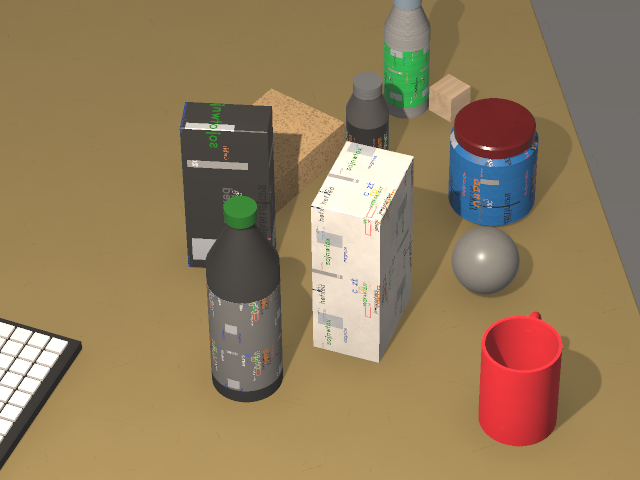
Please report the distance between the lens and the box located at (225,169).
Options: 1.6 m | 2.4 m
2.4 m
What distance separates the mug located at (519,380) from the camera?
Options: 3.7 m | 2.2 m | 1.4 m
2.2 m
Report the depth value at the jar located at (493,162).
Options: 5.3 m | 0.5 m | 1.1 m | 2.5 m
2.5 m
